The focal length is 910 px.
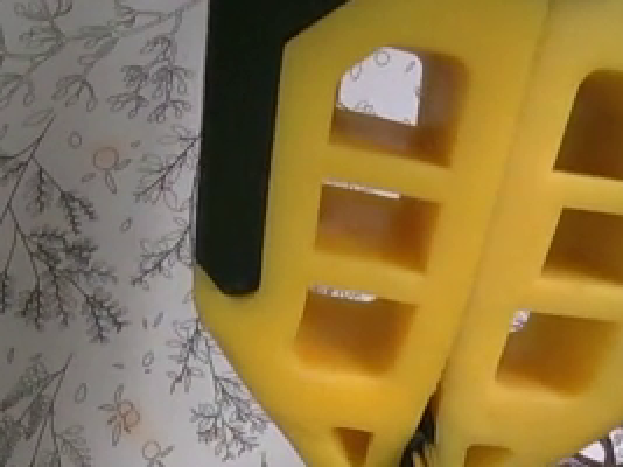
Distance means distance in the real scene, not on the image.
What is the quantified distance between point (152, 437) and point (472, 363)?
229 mm

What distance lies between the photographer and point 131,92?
35.4cm

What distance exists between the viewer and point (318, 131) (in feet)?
0.26

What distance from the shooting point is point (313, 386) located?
3.55 inches

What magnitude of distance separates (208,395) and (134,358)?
0.03 metres

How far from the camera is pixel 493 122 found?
7.6cm

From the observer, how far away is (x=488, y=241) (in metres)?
0.08

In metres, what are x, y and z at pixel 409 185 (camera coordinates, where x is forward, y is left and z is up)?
(0.079, -0.009, 0.004)

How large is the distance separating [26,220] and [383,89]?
0.14 meters

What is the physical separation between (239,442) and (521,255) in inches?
9.09

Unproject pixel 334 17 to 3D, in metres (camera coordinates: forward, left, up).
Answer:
(0.073, -0.002, 0.017)

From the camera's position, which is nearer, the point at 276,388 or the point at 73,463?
the point at 276,388

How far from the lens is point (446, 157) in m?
0.08

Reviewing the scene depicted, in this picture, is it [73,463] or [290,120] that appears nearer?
[290,120]

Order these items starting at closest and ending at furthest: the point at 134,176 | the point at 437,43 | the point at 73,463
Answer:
the point at 437,43 → the point at 73,463 → the point at 134,176

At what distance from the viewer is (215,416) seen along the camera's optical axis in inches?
11.89

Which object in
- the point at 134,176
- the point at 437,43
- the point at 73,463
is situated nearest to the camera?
the point at 437,43

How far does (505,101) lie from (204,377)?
246mm

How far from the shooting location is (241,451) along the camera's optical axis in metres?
0.30

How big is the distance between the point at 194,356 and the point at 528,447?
8.97 inches

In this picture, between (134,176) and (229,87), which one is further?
(134,176)

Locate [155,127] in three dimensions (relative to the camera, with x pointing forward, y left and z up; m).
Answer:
(0.348, 0.057, 0.039)

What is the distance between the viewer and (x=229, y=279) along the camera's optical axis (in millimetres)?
85
